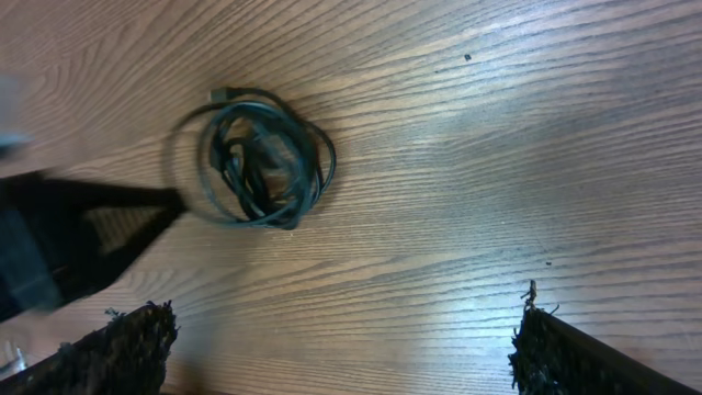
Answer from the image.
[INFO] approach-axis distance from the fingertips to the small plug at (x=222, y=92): 11 inches.
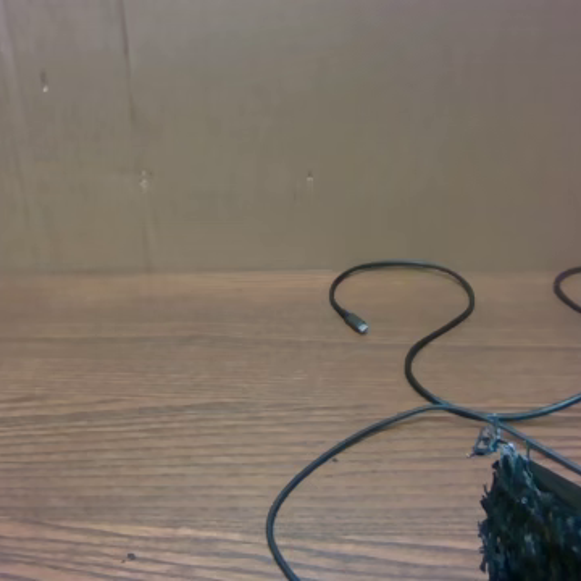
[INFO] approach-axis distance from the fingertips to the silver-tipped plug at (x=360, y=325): 15 inches.
